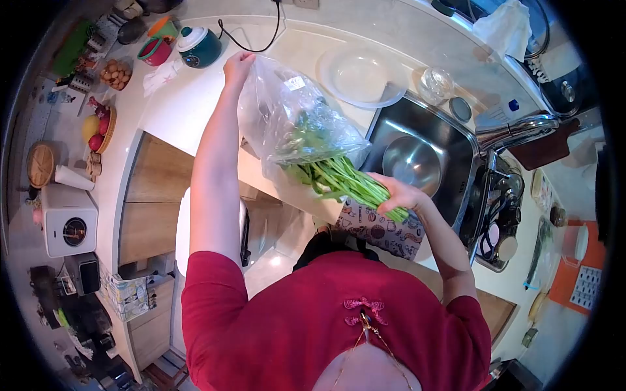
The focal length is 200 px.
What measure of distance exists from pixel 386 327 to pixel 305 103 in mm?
385

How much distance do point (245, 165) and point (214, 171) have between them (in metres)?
0.270

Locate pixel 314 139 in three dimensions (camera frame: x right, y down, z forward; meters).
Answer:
(0.014, -0.097, 0.332)

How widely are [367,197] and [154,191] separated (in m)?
1.036

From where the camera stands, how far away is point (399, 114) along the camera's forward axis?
27.26 inches

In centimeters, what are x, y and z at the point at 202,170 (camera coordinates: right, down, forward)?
(-15.2, -3.8, 26.2)

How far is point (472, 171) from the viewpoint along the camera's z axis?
514 millimetres

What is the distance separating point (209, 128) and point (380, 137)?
2.040ft

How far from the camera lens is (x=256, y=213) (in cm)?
138.4

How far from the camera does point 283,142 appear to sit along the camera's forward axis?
339mm

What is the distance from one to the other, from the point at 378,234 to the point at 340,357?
0.399 meters

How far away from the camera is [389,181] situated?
0.398 meters

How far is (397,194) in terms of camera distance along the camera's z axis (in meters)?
0.381

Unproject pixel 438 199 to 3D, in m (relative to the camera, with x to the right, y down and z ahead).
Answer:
(0.481, 0.009, 0.614)

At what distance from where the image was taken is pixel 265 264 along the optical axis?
1.325 m

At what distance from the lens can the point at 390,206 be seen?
0.385m

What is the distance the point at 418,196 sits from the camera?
0.371 meters
